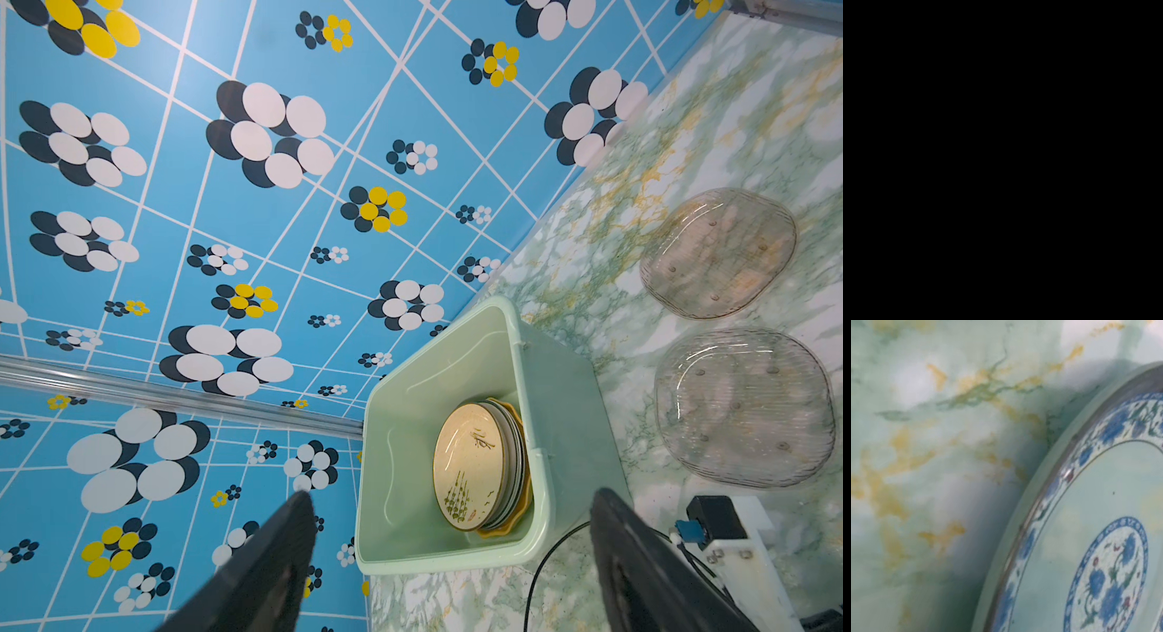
Question: What is the depth value of the point at column 1157, row 466? Report lengths in centimetres.
Answer: The depth is 14.4 centimetres.

Question: Is distance camera to the blue-white patterned plate @ column 1099, row 596 smaller than 24 centimetres? Return a boolean.
Answer: True

Question: I need the actual distance from the point at column 981, row 525 to the blue-white patterned plate @ column 1099, row 596, not the on-screen one. Report lengths in centimetres.
Answer: Approximately 6.2 centimetres.

Question: What depth does the camera see the point at column 1117, row 550 at? Report lengths in centimetres.
Answer: 13.8 centimetres or so.

Question: So how far is the point at column 1157, row 466 from the point at column 1084, row 377? Report lengths in centimetres.
Answer: About 5.1 centimetres, straight-line.

Question: Please tell me the depth of the point at column 886, row 373 as seen from the camera. Report lengths in centimetres.
Answer: It's about 7.3 centimetres away.

Question: Of the point at column 981, row 525 and the point at column 1105, row 450, which one is farther from the camera?
Answer: The more distant is the point at column 1105, row 450.

Question: what is distance of the point at column 1029, row 390 to the camera
Report lengths in centimetres.
Answer: I'd say 9.9 centimetres.

